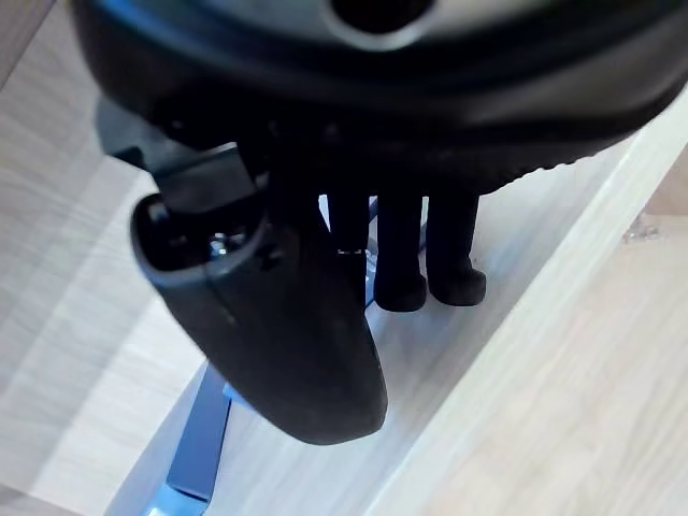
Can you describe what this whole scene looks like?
A black robotic hand fills the top and middle of the view, with a thick thumb and several slim fingers pointing down. Behind it are pale surfaces with a light wood grain, crossed by a diagonal pale edge. Some blue and dark blue items show behind and below the hand.
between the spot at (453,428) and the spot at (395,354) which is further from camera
spot at (395,354)
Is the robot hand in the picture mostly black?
Yes, mostly black.
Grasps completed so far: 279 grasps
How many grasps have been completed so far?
So far, 279 grasps have been completed.
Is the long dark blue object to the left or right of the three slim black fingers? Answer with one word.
Left
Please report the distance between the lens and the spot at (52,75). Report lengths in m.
0.335
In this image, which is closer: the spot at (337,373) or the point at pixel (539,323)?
spot at (337,373)
